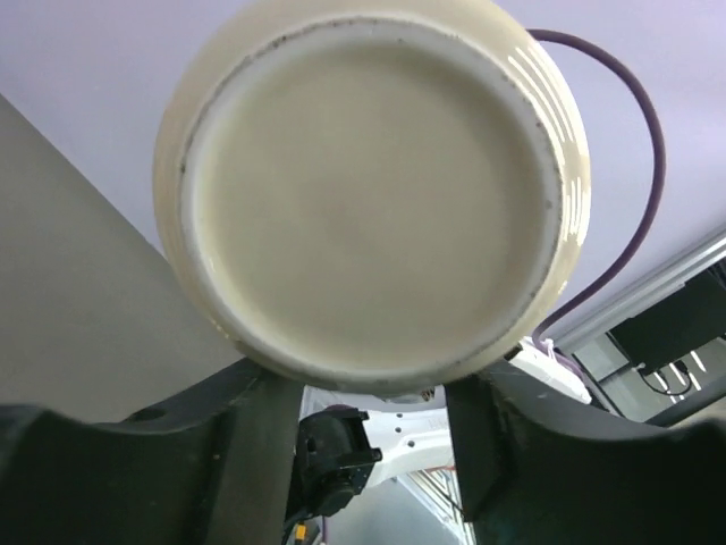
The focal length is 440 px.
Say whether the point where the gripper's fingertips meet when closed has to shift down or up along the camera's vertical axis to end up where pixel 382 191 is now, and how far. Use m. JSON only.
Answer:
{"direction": "up", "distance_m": 0.034}

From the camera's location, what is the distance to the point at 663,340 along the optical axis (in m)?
0.840

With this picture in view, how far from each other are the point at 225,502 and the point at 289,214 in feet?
0.165

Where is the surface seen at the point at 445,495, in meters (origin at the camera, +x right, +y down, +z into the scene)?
(0.158, 0.460, 0.911)

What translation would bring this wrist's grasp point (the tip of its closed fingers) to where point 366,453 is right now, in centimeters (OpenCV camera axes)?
(-0.3, 15.9, 28.7)

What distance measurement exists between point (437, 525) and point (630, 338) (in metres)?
0.516

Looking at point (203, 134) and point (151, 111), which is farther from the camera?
point (151, 111)

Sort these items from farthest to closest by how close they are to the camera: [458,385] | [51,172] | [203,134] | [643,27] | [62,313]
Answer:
1. [643,27]
2. [51,172]
3. [62,313]
4. [458,385]
5. [203,134]

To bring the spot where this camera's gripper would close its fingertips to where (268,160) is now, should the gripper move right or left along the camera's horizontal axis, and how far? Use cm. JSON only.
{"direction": "left", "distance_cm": 2.0}

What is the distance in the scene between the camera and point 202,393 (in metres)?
0.086

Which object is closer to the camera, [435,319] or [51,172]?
[435,319]

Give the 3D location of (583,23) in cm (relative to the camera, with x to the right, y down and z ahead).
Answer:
(29.9, -34.8, 61.0)

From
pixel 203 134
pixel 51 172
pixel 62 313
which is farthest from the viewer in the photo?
pixel 51 172

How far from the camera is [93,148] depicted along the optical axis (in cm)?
64.9

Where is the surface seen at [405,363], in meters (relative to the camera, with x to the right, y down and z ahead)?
(0.007, 0.018, 0.090)

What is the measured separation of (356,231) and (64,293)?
0.483 meters

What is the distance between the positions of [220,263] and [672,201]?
812 mm

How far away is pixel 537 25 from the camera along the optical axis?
60.9cm

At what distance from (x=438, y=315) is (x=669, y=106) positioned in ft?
2.483

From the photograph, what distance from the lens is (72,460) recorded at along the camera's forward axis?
3.9cm

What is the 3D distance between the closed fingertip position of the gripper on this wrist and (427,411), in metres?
0.381

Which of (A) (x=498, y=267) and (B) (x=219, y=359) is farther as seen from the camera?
(B) (x=219, y=359)

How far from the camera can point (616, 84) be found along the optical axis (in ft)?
2.087

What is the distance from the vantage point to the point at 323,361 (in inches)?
3.57

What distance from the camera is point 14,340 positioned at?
0.378m

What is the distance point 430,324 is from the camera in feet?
0.290

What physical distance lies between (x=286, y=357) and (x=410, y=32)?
64 millimetres
